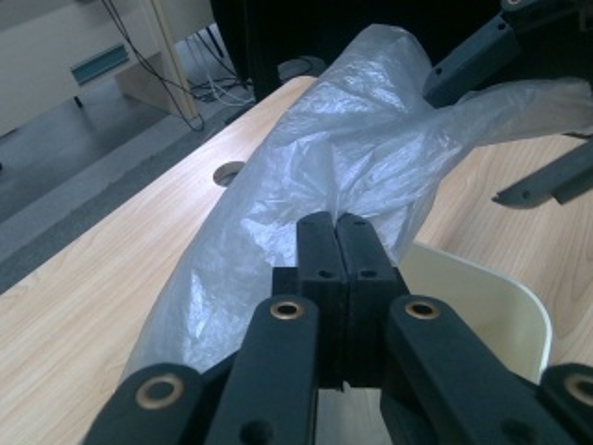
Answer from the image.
Of the surface at [304, 38] and the surface at [542, 182], the one with the larger depth is the surface at [304, 38].
In this image, the depth of the surface at [91, 347] is roughly 361 millimetres.
Measured from the camera, the surface at [354, 99] is 172 millimetres away.
The nearer to the camera, of the surface at [199, 282] and the surface at [280, 23], is the surface at [199, 282].
From the surface at [206, 260] to the surface at [280, 23] it is 1520 millimetres.
Seen from the camera, the surface at [206, 260] lies at a depth of 138 millimetres.
